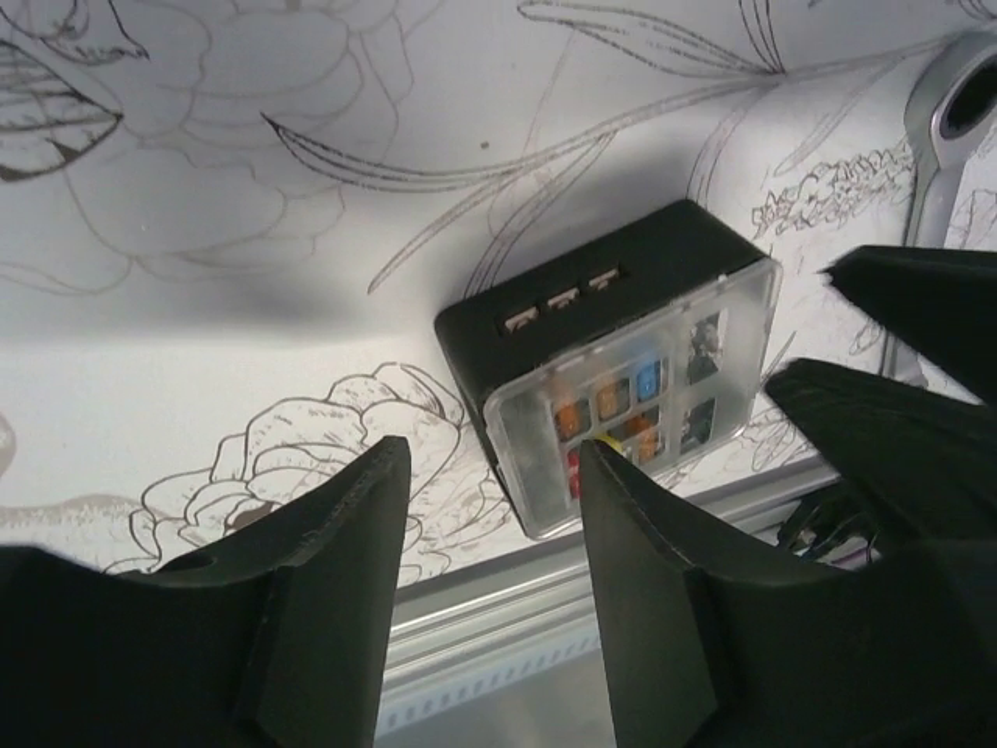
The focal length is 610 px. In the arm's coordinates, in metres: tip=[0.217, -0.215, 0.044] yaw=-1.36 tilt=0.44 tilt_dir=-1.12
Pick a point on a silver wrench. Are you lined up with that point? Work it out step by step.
Silver wrench: at (951, 116)
Spot straight below the gripper: (419, 350)
Offset right in the picture ≈ 0.179 m
Offset up in the picture ≈ 0.042 m
Picture right, in the arm's axes = (cos(yaw), sin(yaw)) = (cos(-1.36), sin(-1.36)) = (0.209, -0.978)
Picture up, in the arm's axes = (-sin(yaw), cos(yaw)) = (0.978, 0.209)
Move = offset right × picture right + offset up × picture up = 0.179 × (0.209, -0.978) + 0.042 × (0.978, 0.209) = (0.078, -0.166) m
New position = tip + move = (0.217, -0.215) + (0.078, -0.166) = (0.295, -0.381) m
Distance to move = √(0.078² + (-0.166)²) = 0.183 m
Lined up (within 0.02 m)? 0.183 ≥ 0.02, so no
